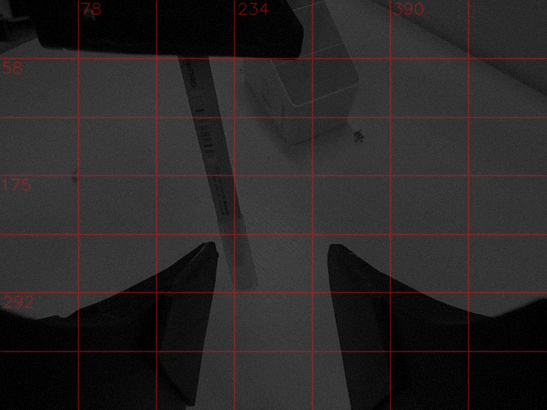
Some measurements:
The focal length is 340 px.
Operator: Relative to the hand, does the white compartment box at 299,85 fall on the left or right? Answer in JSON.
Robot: {"estimate": "right"}
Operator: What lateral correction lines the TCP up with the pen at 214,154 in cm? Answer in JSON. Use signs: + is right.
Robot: {"right_cm": -2.1}
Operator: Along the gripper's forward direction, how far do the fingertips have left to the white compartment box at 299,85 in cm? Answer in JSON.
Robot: {"estimate_cm": 29.8}
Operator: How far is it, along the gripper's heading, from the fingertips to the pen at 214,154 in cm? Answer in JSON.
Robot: {"estimate_cm": 1.6}
